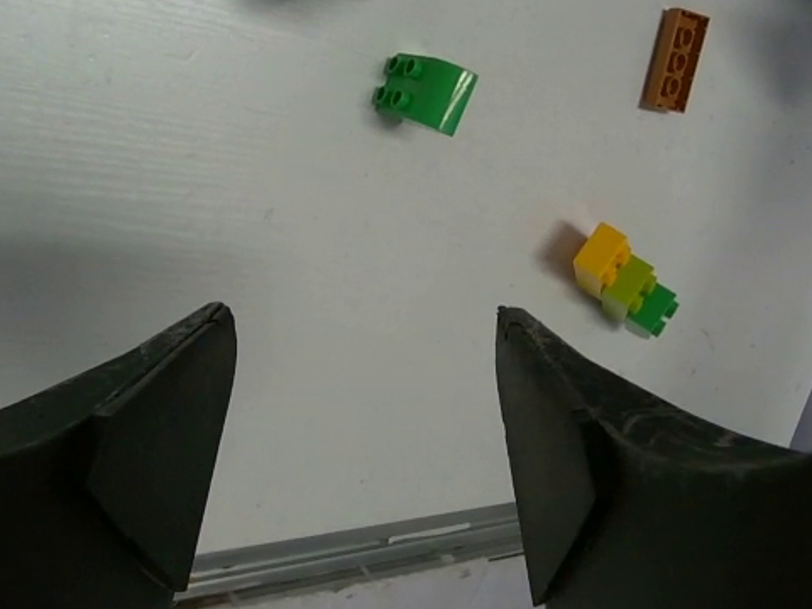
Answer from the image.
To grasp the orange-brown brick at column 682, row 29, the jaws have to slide right.
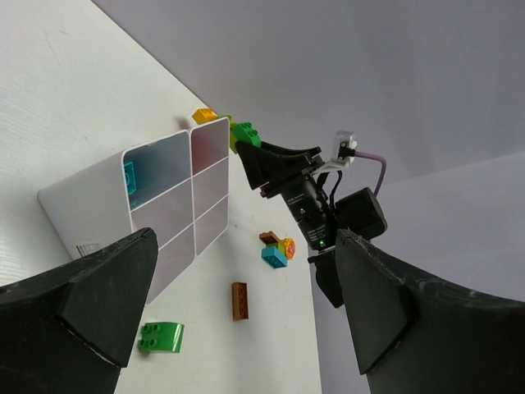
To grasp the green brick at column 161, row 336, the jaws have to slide left.
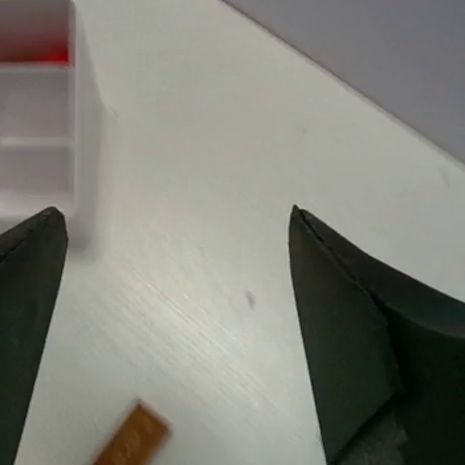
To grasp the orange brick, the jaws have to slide left.
